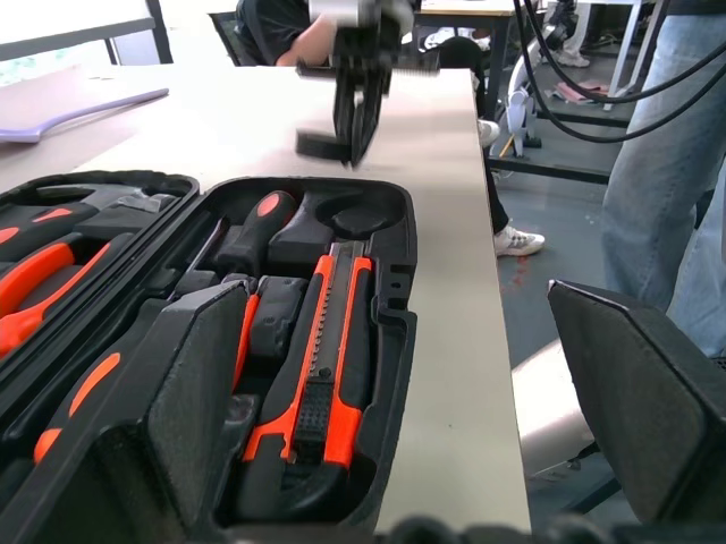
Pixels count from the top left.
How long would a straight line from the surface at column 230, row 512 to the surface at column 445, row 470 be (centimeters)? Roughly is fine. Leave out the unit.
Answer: 8
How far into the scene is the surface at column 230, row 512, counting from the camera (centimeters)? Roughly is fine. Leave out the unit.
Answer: 14
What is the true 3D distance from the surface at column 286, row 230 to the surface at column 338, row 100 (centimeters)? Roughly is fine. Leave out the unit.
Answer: 12
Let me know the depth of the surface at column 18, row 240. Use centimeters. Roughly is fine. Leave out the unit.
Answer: 25
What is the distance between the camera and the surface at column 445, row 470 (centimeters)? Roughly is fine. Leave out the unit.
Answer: 17
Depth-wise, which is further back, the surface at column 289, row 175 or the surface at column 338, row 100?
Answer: surface at column 289, row 175
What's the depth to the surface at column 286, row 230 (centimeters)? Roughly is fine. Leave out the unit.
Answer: 27
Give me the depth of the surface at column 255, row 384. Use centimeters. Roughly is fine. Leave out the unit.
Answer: 19
